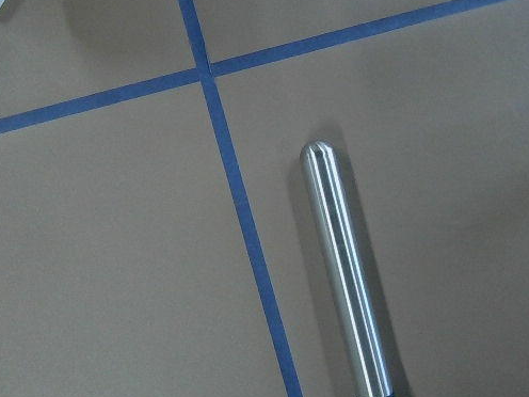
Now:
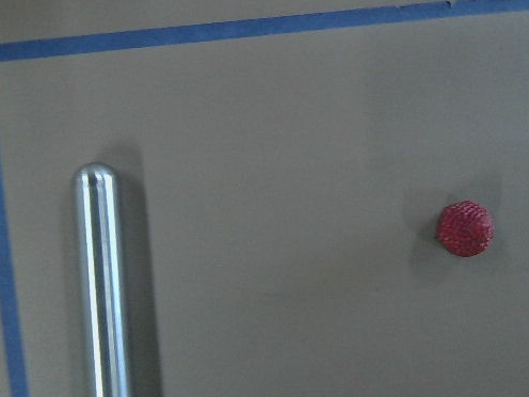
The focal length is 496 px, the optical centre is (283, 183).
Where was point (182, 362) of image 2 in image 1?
[401, 294]
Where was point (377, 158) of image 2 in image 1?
[527, 105]
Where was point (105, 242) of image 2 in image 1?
[332, 203]
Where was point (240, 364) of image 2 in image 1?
[447, 289]
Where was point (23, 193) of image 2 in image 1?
[256, 176]
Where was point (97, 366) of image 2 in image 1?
[343, 302]
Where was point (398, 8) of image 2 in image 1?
out of view
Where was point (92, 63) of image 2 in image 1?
[294, 65]
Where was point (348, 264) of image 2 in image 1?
[519, 194]
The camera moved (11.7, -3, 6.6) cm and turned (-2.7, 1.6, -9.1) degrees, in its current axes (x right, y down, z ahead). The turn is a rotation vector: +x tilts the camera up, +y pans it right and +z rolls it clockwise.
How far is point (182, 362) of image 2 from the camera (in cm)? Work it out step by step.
Same point in image 1: (401, 294)
Lens distortion: small
With the camera's turn undone = (401, 294) rotated by (2.7, -1.6, 9.1) degrees = (369, 285)
Shift in x = 369 - 182 = 187 px
Pixels from centre = 369 - 283 = 86 px
Depth = (focal length × move right - pixels from centre × move ahead) / shift = (496 × 11.7 - 86 × 6.6) / 187 = (5803.2 - 567.6) / 187 = 5235.6 / 187 = 28.0 cm
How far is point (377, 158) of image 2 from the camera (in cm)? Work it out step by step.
Same point in image 1: (527, 105)
Lens distortion: small
With the camera's turn undone = (527, 105) rotated by (2.7, -1.6, 9.1) degrees = (523, 121)
Shift in x = 523 - 377 = 146 px
Pixels from centre = 523 - 283 = 240 px
Depth = (focal length × move right - pixels from centre × move ahead) / shift = (496 × 11.7 - 240 × 6.6) / 146 = (5803.2 - 1584) / 146 = 4219.2 / 146 = 28.9 cm
